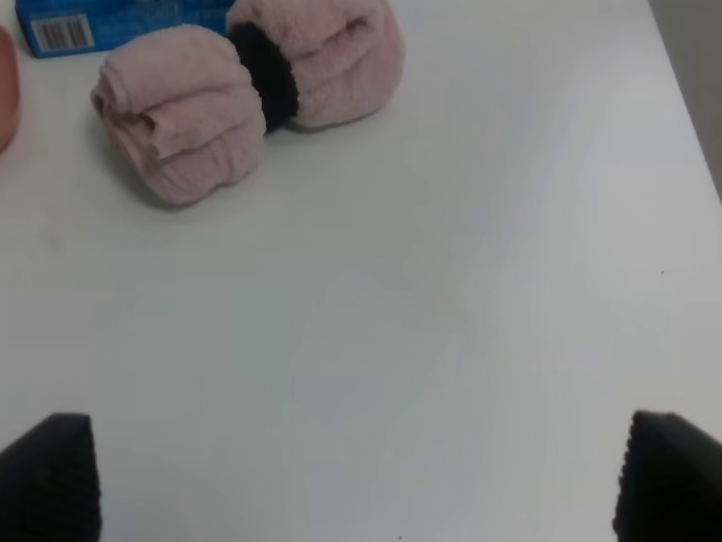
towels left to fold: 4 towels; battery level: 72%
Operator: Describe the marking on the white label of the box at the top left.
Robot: It has a barcode made of dark vertical lines.
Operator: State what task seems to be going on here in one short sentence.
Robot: The gripper may be about to handle the rolled pink cloth on the table, but it isn't holding anything yet.
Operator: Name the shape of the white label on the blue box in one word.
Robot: Rectangular
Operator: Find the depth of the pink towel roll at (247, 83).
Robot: approx. 44.3 centimetres
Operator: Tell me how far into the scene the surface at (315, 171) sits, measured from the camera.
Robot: approx. 49.0 centimetres
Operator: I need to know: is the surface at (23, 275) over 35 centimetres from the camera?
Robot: yes
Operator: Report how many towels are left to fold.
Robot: There are 4 towels left to fold.
